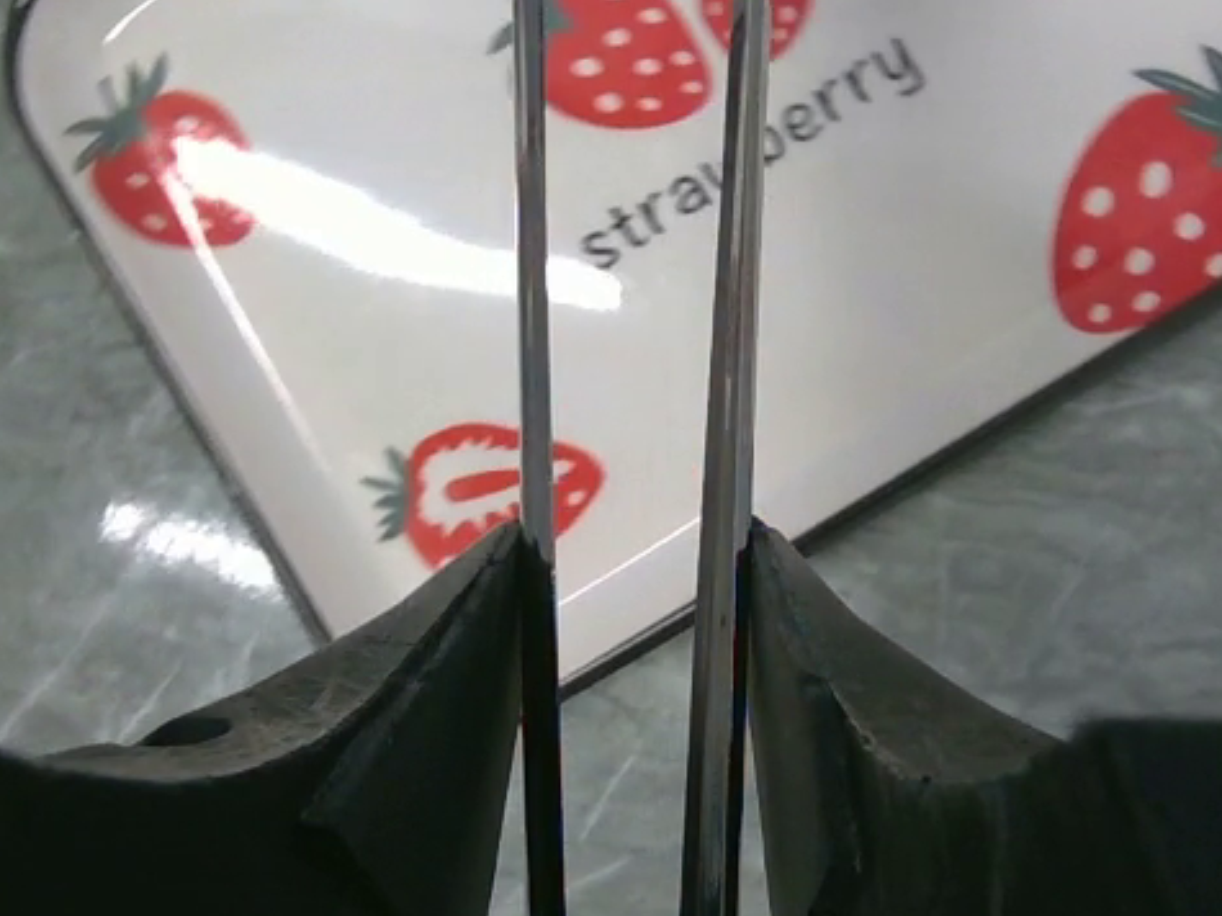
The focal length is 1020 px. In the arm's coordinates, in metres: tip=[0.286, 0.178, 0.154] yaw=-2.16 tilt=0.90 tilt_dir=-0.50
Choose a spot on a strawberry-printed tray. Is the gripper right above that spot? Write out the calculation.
Strawberry-printed tray: at (1099, 55)
Where the gripper would land: (706, 501)
Offset right in the picture ≈ 0.108 m
Offset up in the picture ≈ 0.124 m
Picture right, in the arm's axes = (cos(yaw), sin(yaw)) = (cos(-2.16), sin(-2.16)) = (-0.556, -0.831)
Picture up, in the arm's axes = (-sin(yaw), cos(yaw)) = (0.831, -0.556)
Move = offset right × picture right + offset up × picture up = 0.108 × (-0.556, -0.831) + 0.124 × (0.831, -0.556) = (0.043, -0.159) m
Goal = tip + move = (0.286, 0.178) + (0.043, -0.159) = (0.329, 0.019) m
Distance to move = √(0.043² + (-0.159)²) = 0.165 m
Lined up (within 0.02 m)? 0.165 ≥ 0.02, so no
